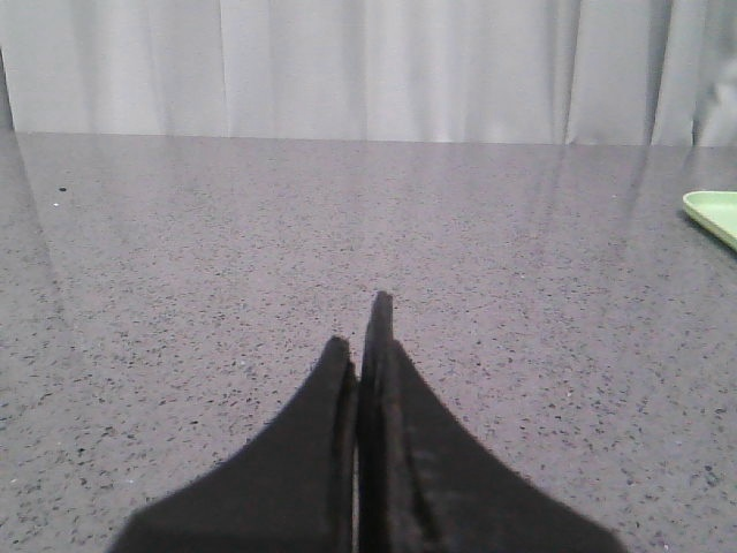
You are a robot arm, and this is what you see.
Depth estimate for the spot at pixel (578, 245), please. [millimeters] 418 millimeters
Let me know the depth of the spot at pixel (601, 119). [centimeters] 72.7 centimeters
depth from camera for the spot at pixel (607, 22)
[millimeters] 679 millimeters
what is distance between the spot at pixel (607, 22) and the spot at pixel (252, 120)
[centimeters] 45.5 centimeters
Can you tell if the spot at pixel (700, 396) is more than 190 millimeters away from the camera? Yes
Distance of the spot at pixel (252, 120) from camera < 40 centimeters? No
